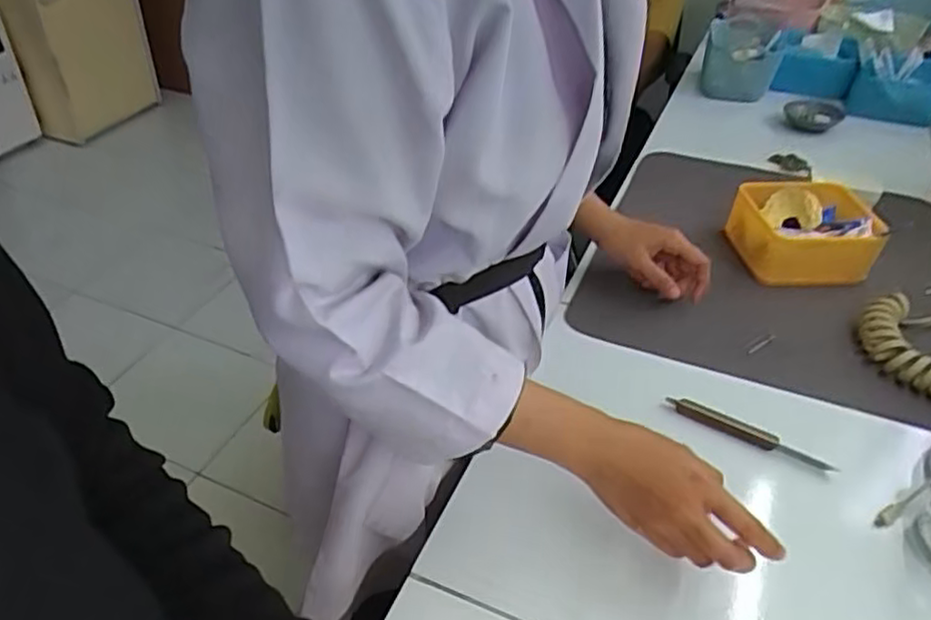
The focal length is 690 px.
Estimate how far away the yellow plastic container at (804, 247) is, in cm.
79.8
